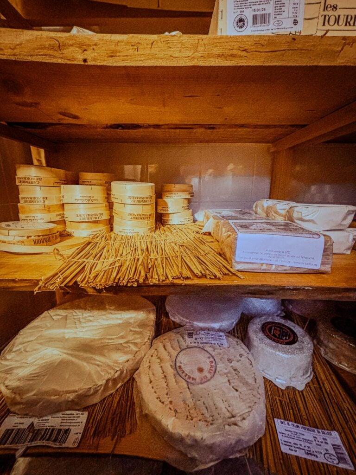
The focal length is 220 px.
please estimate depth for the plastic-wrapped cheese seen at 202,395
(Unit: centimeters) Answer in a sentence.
In this image, the depth of the plastic-wrapped cheese seen at 202,395 is roughly 41.3 centimeters.

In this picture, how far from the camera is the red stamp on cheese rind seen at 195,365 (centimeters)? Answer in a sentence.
From where the picture was taken, the red stamp on cheese rind seen at 195,365 is about 46.2 centimeters away.

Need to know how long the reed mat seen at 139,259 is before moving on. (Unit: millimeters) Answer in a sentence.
Physically, the reed mat seen at 139,259 is about 371 millimeters in length.

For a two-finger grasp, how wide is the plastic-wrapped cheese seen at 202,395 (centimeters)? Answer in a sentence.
The real width of the plastic-wrapped cheese seen at 202,395 is roughly 26.4 centimeters.

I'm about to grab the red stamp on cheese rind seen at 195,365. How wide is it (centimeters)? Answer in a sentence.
The estimated width of the red stamp on cheese rind seen at 195,365 is 7.9 centimeters.

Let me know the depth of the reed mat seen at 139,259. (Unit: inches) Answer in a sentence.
Seen from the camera, the reed mat seen at 139,259 lies at a depth of 17.1 inches.

